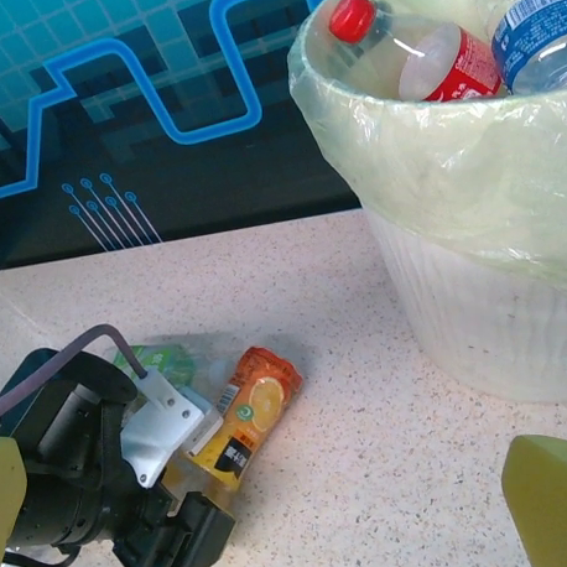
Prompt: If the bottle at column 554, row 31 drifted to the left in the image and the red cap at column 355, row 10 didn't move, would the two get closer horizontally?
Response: Yes

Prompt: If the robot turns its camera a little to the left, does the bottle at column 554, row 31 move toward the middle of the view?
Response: No

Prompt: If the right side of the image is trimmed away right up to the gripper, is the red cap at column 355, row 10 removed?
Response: Yes

